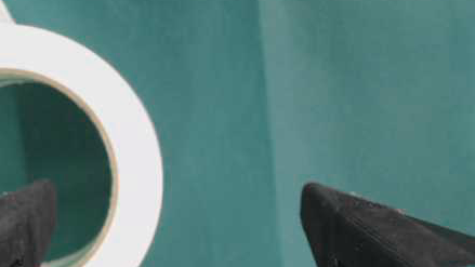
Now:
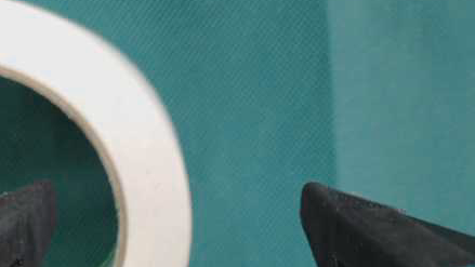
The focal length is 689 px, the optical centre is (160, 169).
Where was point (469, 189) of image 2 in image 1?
[372, 167]
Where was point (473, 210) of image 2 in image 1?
[376, 183]
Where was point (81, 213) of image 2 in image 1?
[87, 190]
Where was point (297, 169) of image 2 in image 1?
[245, 155]
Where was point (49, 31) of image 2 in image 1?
[67, 52]
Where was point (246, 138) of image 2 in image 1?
[207, 133]
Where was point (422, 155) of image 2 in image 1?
[336, 143]
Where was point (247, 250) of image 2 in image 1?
[210, 216]
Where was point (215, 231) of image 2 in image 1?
[186, 202]
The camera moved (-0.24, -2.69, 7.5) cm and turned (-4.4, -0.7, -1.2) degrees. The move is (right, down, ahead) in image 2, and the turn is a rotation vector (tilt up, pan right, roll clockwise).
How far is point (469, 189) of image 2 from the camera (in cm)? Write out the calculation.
Same point in image 1: (372, 167)
Lens distortion: small
Corrected for the turn = (372, 167) rotated by (4.4, 0.7, 1.2) degrees = (382, 118)
Parallax in x = 382 − 469 = -87 px
Pixels from centre = 382 − 160 = 222 px
Depth = (focal length × move right − pixels from centre × move ahead) ÷ parallax = (689 × (-0.24) − 222 × 7.5) ÷ (-87) = (-165.36 − 1665) ÷ (-87) = -1830.36 ÷ (-87) = 21.0 cm
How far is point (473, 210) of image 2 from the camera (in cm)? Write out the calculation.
Same point in image 1: (376, 183)
Lens distortion: small
Corrected for the turn = (376, 183) rotated by (4.4, 0.7, 1.2) degrees = (386, 135)
Parallax in x = 386 − 473 = -87 px
Pixels from centre = 386 − 160 = 226 px
Depth = (focal length × move right − pixels from centre × move ahead) ÷ parallax = (689 × (-0.24) − 226 × 7.5) ÷ (-87) = (-165.36 − 1695) ÷ (-87) = -1860.36 ÷ (-87) = 21.4 cm
